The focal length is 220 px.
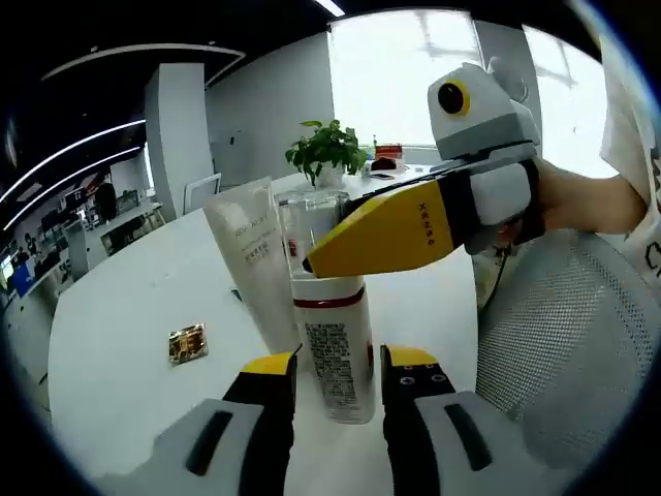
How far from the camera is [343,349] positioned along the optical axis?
3.33 inches

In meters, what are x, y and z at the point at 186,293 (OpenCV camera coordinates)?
(-0.280, 0.087, 0.335)

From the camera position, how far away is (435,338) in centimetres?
22.2

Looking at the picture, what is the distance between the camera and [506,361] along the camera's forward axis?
5.84 inches

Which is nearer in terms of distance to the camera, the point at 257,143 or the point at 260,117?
the point at 260,117

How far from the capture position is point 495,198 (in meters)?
0.07

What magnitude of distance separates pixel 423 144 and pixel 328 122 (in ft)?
3.58

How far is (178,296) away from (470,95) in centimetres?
48.6

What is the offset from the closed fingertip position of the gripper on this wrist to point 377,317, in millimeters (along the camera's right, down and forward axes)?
(56, 39, 143)

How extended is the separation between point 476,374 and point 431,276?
18.6cm

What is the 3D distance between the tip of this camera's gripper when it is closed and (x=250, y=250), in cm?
7.4

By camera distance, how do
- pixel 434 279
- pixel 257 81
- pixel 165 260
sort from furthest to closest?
pixel 257 81 → pixel 165 260 → pixel 434 279

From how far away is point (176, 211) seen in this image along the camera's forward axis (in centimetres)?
210.4

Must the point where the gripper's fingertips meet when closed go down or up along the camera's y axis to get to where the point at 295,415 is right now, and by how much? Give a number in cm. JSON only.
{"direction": "down", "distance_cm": 10.5}

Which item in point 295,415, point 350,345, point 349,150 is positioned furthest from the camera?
point 349,150

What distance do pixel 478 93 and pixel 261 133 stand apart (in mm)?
3062

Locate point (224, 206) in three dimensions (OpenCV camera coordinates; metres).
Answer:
(-0.068, -0.025, 0.120)

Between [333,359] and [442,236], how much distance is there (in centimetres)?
6.6

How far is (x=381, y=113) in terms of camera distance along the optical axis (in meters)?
1.98

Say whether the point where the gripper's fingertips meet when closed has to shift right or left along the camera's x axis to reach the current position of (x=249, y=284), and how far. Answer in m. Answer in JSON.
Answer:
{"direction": "left", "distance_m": 0.057}

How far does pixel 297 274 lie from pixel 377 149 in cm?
165.9

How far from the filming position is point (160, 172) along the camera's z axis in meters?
1.90

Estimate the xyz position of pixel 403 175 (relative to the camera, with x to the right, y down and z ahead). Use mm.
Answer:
(395, -423, 1185)

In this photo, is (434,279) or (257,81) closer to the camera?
(434,279)

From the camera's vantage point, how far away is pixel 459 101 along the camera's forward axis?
0.329ft

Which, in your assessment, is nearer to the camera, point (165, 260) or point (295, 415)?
point (295, 415)

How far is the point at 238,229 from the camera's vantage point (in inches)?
5.09
